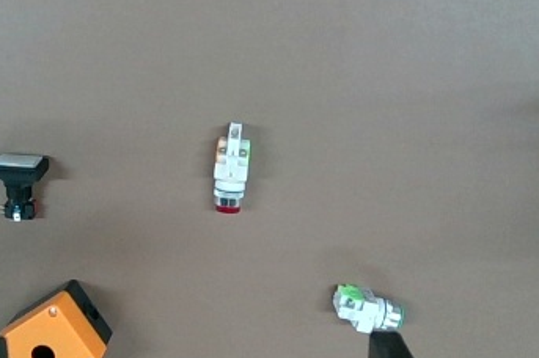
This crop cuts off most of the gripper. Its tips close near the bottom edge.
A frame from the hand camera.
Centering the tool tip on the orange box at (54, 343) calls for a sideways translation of 15.0 cm left.
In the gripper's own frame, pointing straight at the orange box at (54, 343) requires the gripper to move down.
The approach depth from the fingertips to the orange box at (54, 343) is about 36.8 cm.
